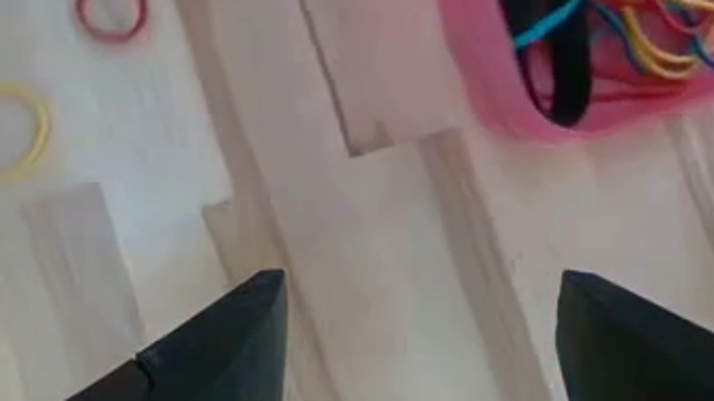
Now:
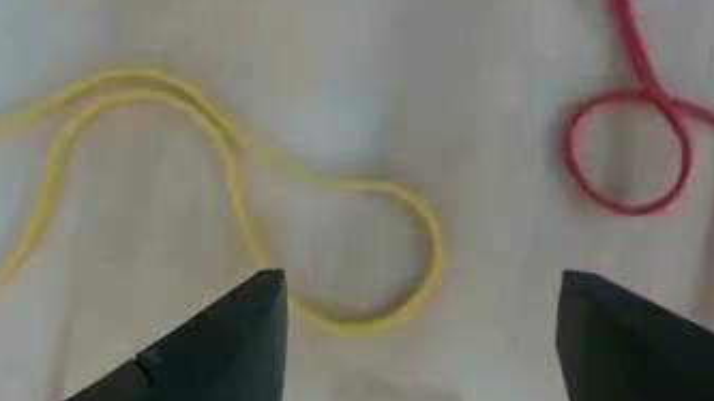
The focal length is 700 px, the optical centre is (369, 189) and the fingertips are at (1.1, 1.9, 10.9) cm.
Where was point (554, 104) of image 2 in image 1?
[64, 0]
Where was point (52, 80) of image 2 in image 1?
out of view
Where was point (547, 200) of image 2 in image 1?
[85, 52]
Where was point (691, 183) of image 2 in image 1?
[159, 8]
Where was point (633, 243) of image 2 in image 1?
[145, 54]
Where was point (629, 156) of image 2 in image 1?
[116, 9]
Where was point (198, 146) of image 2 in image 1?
out of view
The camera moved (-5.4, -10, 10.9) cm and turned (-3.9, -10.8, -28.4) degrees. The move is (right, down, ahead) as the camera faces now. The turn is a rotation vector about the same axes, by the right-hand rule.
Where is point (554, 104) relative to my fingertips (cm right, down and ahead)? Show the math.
In image 1: (64, 0)
Lens distortion: small
Corrected for the turn = (64, 0) rotated by (3.9, 10.8, 28.4) degrees = (332, -129)
Disparity in y = -129 − 104 = -233 px
Pixels from centre = -129 − 189 = -318 px
Depth = (focal length × move down − pixels from centre × move ahead) ÷ disparity = (700 × (-10) − (-318) × 10.9) ÷ (-233) = (-7000 − (-3466.2)) ÷ (-233) = -3533.8 ÷ (-233) = 15.2 cm
Right of the camera = (x − centre x) × depth ÷ focal length = (554 − 369) × 15.2 ÷ 700 = 4.0 cm
Down from the camera = (y − centre y) × depth ÷ focal length = (104 − 189) × 15.2 ÷ 700 = -1.8 cm
Offset = (right, down, depth) − fingertips = (4.0, -1.8, 15.2) − (1.1, 1.9, 10.9) = (2.9, -3.7, 4.3) cm
If I closed now, would that point be between the fingertips? no
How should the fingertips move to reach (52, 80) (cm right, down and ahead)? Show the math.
In image 1: out of view, so can't triangulate
Estimated depth ≈ 15.5 cm
Right of the camera = (x − centre x) × depth ÷ focal length = (52 − 369) × 15.5 ÷ 700 = -7.0 cm
Down from the camera = (y − centre y) × depth ÷ focal length = (80 − 189) × 15.5 ÷ 700 = -2.4 cm
Offset = (right, down, depth) − fingertips = (-7.0, -2.4, 15.5) − (1.1, 1.9, 10.9) = (-8.1, -4.3, 4.6) cm
If I closed now, would that point be between the fingertips? no
